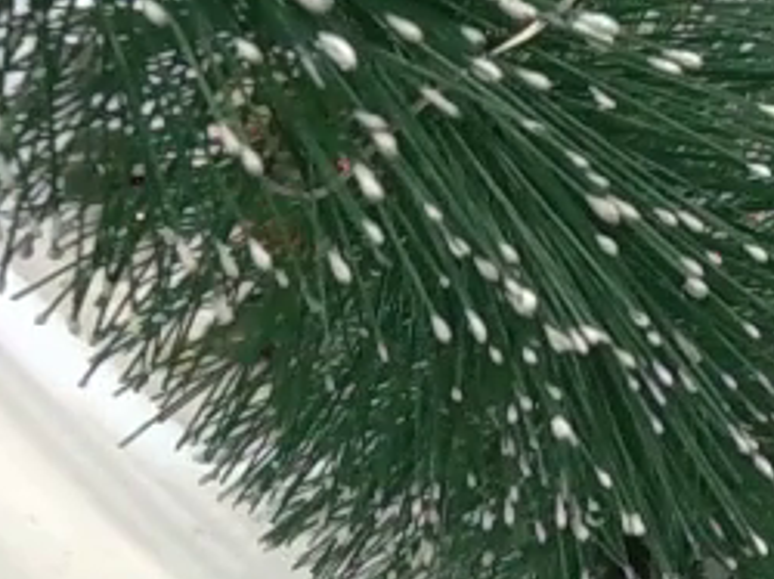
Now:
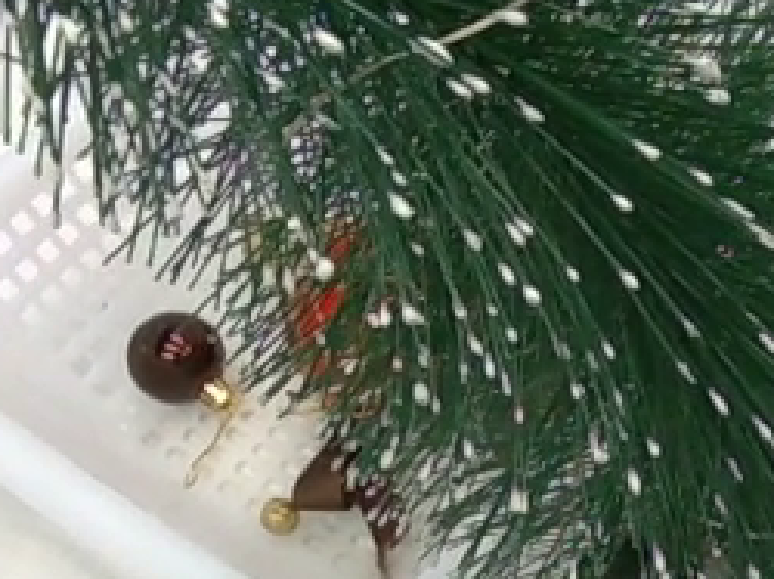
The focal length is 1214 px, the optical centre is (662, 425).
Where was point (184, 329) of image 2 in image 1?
hidden
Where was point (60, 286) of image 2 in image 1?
hidden
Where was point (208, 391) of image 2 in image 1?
hidden
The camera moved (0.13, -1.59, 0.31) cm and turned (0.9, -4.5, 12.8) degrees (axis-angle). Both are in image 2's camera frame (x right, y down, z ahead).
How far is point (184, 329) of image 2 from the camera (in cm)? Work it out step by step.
In image 1: hidden, so can't triangulate
Estimated depth ≈ 47.6 cm
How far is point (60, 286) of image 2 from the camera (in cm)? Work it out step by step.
In image 1: hidden, so can't triangulate
Estimated depth ≈ 47.0 cm
